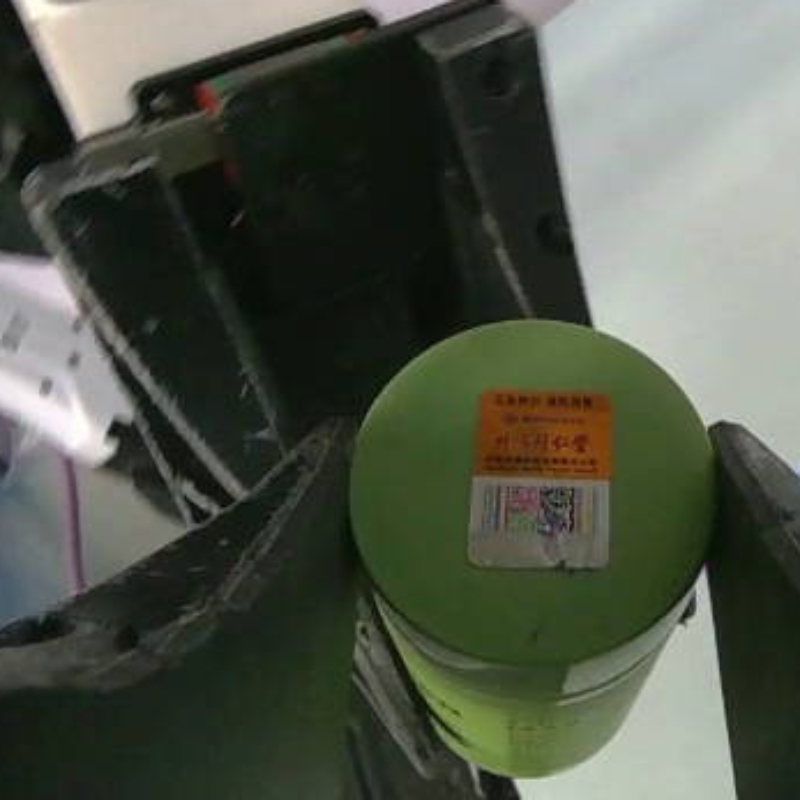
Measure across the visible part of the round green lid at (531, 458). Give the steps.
Real span ~ 4.7 cm
Edge pixels: (531, 321), (531, 665)
Span in pixels = 665 - 321 = 344 px
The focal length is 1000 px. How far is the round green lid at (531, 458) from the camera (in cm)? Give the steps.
Distance = focal length * real span / span in pixels = 1000 * 4.7 / 344 = 13.7 cm
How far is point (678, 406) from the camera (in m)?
0.135
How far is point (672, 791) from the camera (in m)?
0.425
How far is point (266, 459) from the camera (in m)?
0.179
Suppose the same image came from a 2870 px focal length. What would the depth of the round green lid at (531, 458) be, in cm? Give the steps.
Distance = focal length * real span / span in pixels = 2870 * 4.7 / 344 = 39.2 cm
